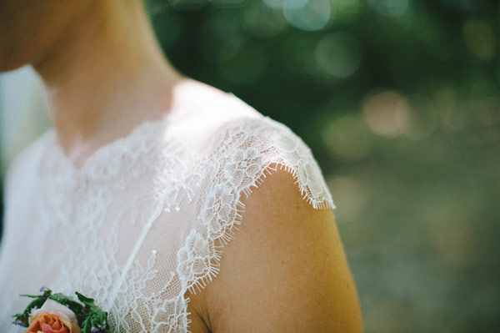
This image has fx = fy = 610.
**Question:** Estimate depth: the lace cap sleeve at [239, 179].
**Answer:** Roughly 471 millimetres from the viewpoint.

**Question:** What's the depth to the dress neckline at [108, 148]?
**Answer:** Roughly 558 millimetres.

